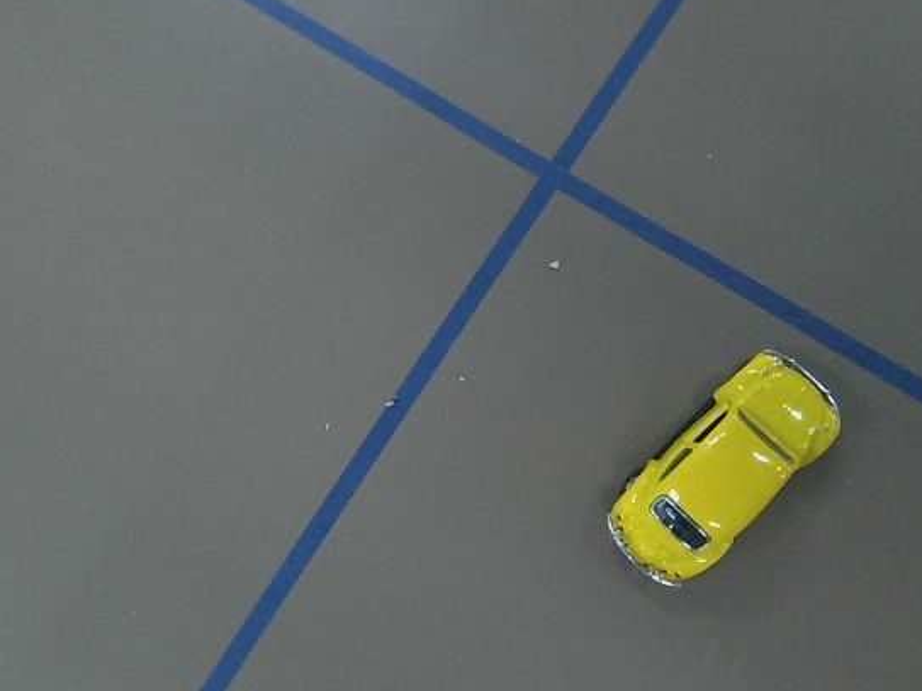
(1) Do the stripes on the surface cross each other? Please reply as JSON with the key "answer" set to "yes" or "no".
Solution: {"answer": "yes"}
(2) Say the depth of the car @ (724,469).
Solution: approx. 31.6 cm
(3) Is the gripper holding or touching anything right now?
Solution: Nothing that can be seen.
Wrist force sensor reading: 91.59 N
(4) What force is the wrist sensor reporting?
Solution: The wrist force sensor reports 91.59 N.
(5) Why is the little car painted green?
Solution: It's yellow, not green.
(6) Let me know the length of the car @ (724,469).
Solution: approx. 10.8 cm
